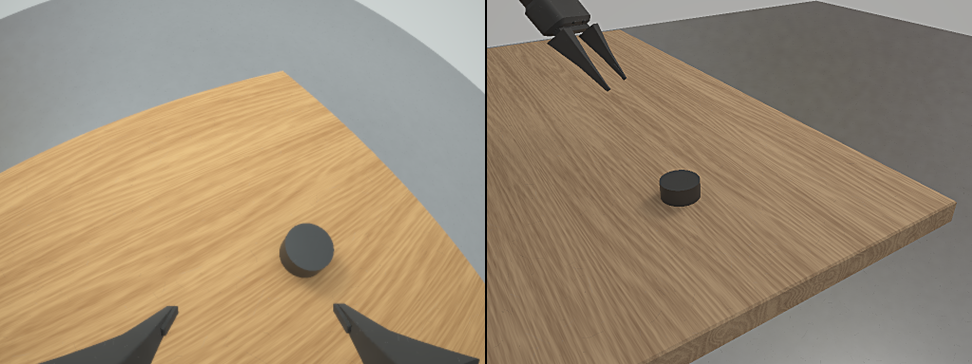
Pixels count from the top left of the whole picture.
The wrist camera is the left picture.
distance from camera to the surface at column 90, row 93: 169.1 cm
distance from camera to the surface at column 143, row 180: 28.5 cm
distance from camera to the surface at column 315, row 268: 23.2 cm
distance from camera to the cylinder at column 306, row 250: 24.1 cm
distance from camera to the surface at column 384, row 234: 28.6 cm
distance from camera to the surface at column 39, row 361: 16.5 cm
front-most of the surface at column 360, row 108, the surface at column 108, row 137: the surface at column 108, row 137
